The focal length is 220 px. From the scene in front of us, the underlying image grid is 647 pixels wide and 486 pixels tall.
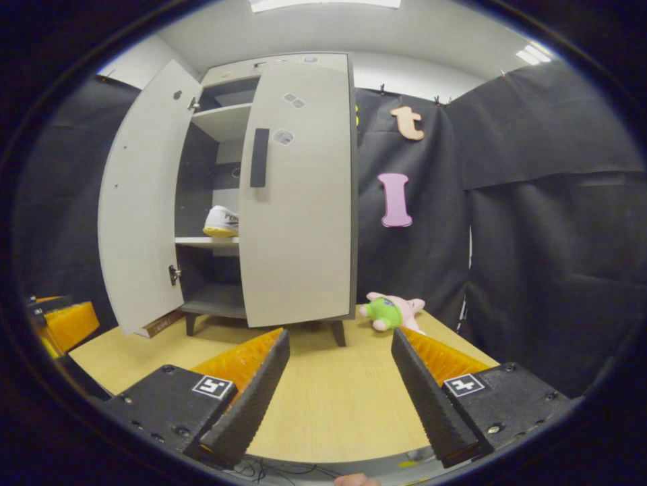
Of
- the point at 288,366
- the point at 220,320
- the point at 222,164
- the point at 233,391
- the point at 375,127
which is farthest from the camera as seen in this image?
the point at 375,127

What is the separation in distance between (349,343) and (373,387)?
199 mm

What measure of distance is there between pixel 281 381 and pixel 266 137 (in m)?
0.585

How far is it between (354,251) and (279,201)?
0.228 meters

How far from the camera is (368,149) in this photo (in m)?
0.979

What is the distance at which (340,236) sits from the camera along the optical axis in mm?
513

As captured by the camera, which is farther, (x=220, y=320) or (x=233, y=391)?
(x=220, y=320)

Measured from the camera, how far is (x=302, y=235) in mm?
479

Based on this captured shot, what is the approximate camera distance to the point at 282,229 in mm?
461

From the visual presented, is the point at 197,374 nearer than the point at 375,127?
Yes

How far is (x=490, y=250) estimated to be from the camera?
0.864 metres

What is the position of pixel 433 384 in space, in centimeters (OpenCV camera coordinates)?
(4.9, 7.2, 6.8)

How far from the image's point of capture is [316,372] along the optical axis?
1.363 ft

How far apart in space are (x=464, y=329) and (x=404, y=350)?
133.2 centimetres

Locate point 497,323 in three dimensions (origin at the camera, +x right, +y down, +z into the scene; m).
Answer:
(0.891, 0.469, 0.771)

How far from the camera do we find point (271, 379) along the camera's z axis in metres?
0.099

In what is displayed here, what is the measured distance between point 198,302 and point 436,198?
1154mm

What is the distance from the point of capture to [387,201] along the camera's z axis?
3.227 feet

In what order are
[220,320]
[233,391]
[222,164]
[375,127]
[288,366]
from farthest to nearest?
1. [375,127]
2. [222,164]
3. [220,320]
4. [288,366]
5. [233,391]

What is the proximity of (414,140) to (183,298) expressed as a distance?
4.301ft

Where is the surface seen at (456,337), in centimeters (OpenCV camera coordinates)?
(43.8, 35.6, 55.3)

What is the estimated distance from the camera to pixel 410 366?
0.314 feet

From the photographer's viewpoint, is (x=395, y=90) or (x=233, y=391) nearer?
(x=233, y=391)
